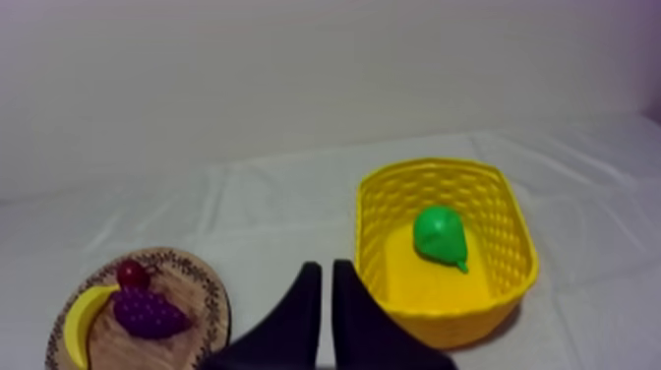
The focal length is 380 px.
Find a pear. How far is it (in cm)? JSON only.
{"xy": [439, 236], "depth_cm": 43.6}
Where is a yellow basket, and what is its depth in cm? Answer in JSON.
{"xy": [473, 319], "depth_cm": 30.6}
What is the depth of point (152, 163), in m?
0.682
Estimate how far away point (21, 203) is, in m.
0.695
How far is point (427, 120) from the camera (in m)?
0.656
